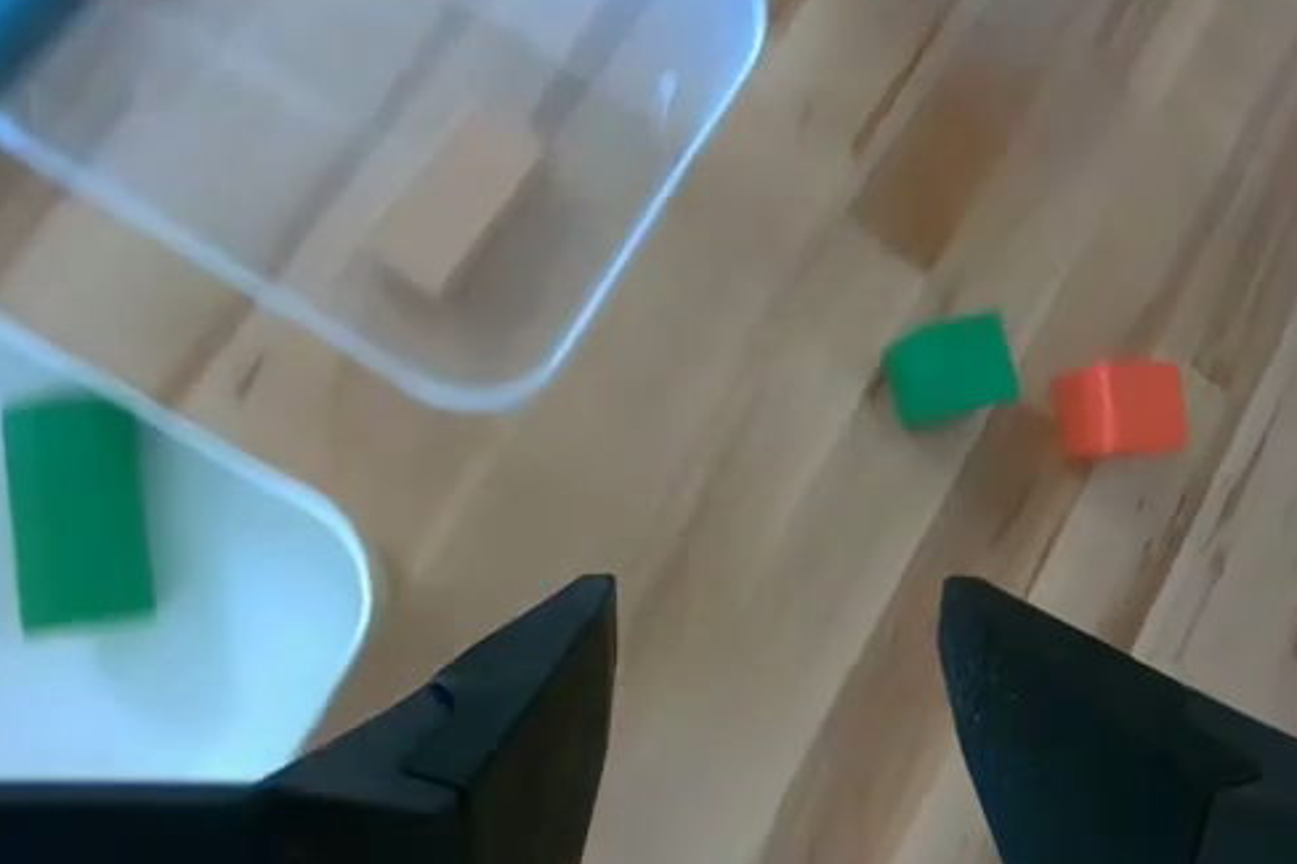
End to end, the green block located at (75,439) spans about 5.9 centimetres.
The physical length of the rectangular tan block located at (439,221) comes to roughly 6.3 centimetres.
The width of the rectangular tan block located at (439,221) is 2.9 centimetres.
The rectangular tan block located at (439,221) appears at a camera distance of 26.3 centimetres.
